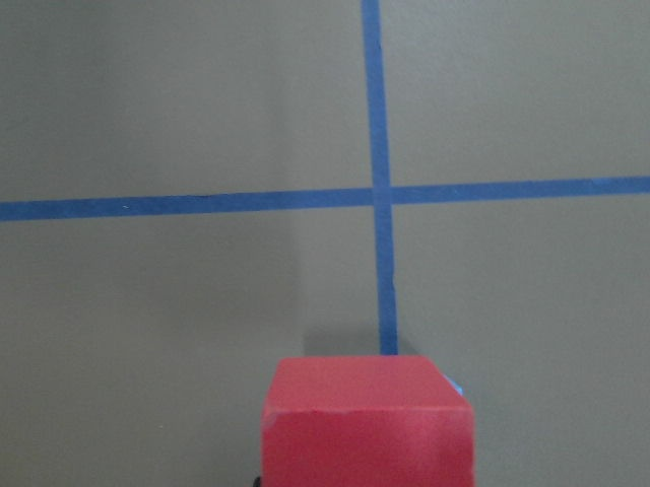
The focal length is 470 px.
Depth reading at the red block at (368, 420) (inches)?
~5.9 inches
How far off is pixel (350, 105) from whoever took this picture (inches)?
~9.9 inches
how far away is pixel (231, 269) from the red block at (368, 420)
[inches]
~4.9 inches
